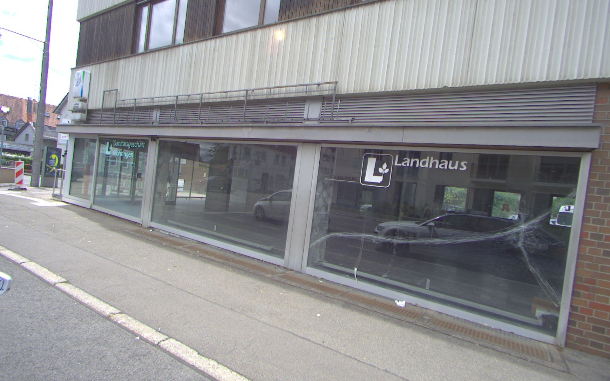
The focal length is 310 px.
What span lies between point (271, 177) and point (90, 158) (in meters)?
6.18

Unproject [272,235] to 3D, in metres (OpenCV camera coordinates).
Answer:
(-0.96, 0.99, 8.95)

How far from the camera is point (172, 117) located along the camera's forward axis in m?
7.83

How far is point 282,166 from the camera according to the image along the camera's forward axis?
41.1ft

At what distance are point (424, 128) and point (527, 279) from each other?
5123 mm

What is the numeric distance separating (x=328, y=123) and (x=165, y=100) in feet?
15.7

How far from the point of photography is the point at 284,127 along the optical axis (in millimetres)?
5582

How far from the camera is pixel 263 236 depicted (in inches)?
331

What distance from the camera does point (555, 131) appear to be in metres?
3.53

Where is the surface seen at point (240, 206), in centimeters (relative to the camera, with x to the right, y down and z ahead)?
(-363, 40, 1736)

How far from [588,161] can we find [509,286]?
11.1 feet

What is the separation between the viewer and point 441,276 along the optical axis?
20.9 feet

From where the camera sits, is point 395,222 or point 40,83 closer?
point 395,222

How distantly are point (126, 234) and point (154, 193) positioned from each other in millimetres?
1319

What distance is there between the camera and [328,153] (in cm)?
582

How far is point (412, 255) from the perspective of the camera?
26.8ft

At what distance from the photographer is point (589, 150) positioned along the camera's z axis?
355 centimetres

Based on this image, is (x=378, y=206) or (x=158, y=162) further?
(x=378, y=206)

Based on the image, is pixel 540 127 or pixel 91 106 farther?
pixel 91 106

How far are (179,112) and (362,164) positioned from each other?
11667 mm

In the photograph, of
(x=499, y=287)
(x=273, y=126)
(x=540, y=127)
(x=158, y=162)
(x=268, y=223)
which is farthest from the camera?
(x=268, y=223)

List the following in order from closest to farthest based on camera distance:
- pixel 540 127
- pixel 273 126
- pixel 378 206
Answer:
pixel 540 127, pixel 273 126, pixel 378 206

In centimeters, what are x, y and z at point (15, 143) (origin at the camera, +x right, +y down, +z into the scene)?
(-4599, -851, 4952)
